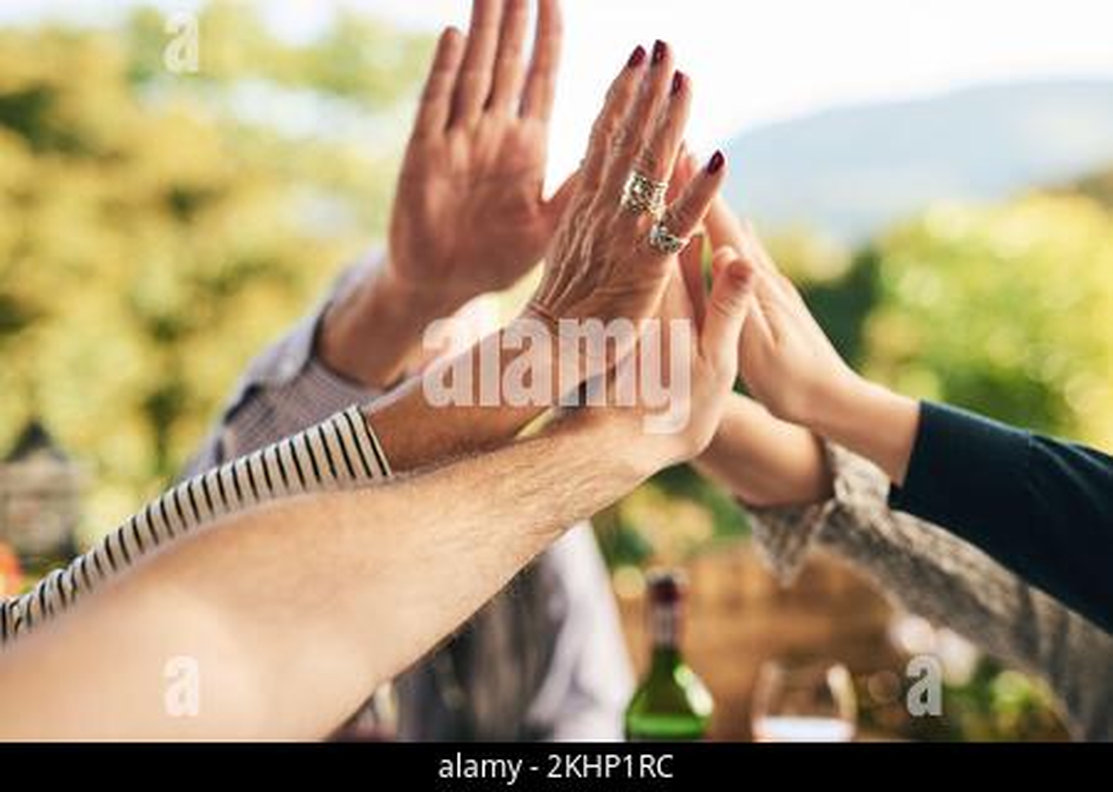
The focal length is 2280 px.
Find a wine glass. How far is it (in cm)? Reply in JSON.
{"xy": [805, 704], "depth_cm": 195.1}
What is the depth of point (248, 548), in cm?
132.0
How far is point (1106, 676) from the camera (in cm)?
180.4
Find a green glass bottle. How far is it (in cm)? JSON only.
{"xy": [669, 674], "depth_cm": 184.5}
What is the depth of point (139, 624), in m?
1.279
